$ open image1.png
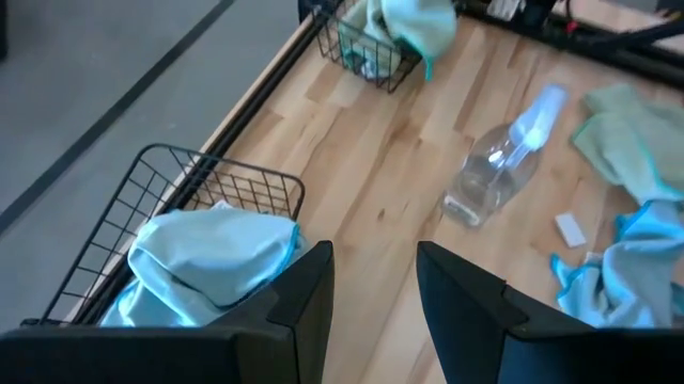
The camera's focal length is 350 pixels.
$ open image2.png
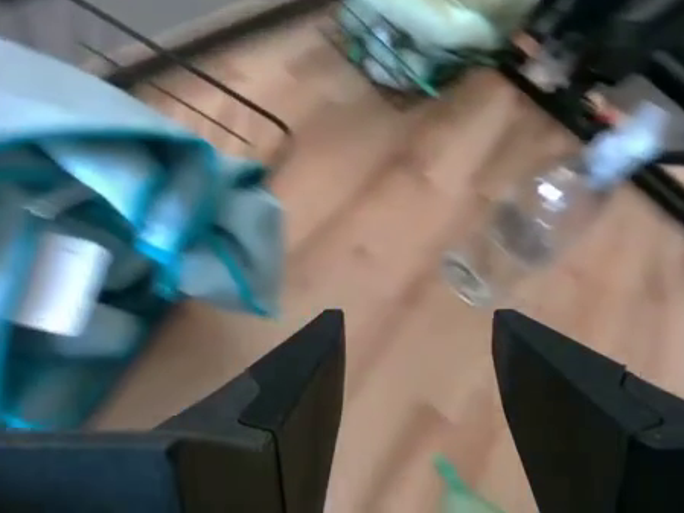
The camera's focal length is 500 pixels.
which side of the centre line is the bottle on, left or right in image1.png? right
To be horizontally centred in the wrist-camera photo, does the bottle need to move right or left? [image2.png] left
